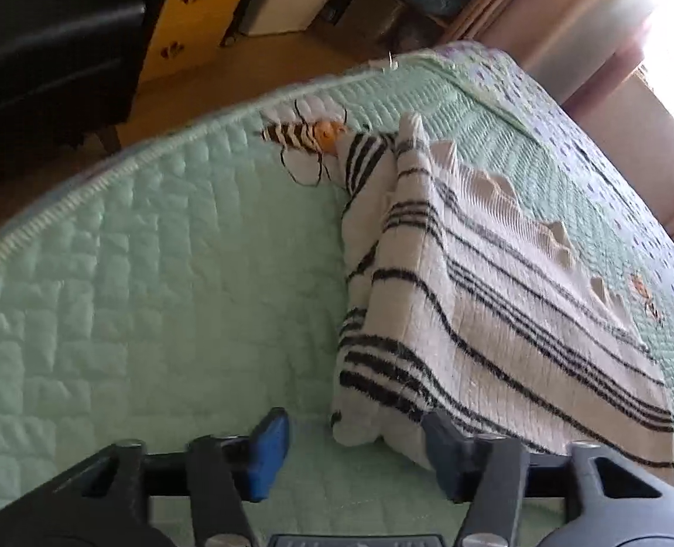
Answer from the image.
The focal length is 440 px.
[INFO] farther target (pixel <359, 219>, pixel <27, 223>): pixel <359, 219>
[INFO] direct distance pixel <164, 426>–pixel <510, 158>: 628 millimeters
[INFO] pixel <510, 158> compared to pixel <246, 461>, nearer: pixel <246, 461>
[INFO] measured depth of pixel <185, 526>: 135 millimeters
